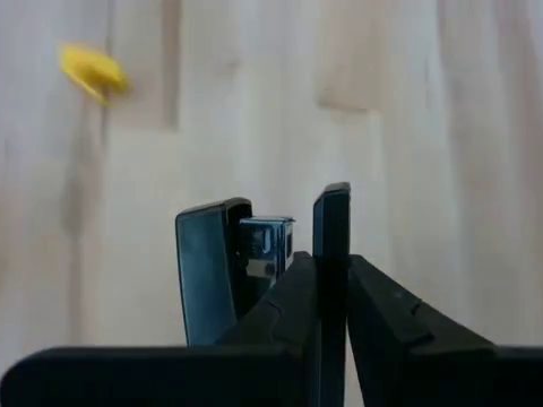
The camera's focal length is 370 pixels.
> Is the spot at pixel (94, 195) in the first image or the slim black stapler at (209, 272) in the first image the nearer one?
slim black stapler at (209, 272) in the first image
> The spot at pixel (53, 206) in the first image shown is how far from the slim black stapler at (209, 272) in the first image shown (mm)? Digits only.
177
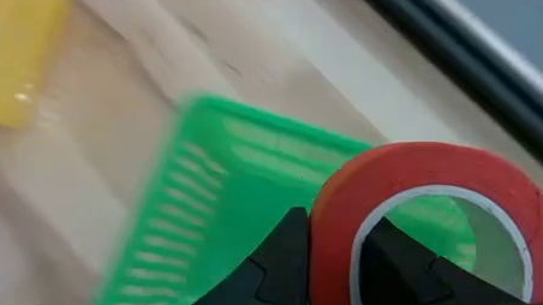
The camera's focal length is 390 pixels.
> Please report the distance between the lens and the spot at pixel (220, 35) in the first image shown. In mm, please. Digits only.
284
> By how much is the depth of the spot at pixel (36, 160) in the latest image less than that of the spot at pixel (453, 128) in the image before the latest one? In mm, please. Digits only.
47
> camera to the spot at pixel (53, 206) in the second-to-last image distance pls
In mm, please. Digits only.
248
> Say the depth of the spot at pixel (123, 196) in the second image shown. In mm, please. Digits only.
216
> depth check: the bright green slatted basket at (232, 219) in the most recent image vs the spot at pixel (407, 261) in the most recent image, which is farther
bright green slatted basket at (232, 219) in the most recent image
